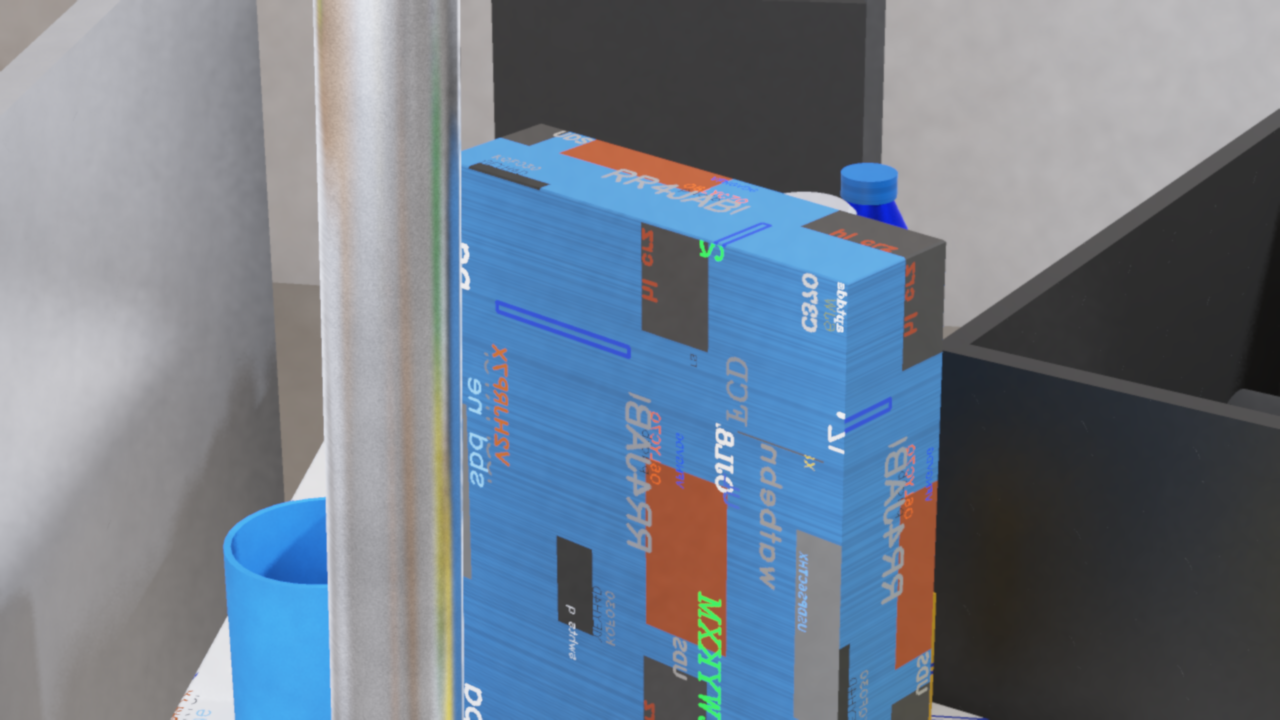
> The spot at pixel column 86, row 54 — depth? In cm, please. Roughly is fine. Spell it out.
one hundred thirty-seven centimetres
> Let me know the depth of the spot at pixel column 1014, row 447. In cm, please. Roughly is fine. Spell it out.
one hundred twenty-seven centimetres
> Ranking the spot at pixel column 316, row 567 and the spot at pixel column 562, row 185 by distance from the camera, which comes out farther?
the spot at pixel column 316, row 567
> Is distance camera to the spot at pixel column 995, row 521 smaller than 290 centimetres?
yes
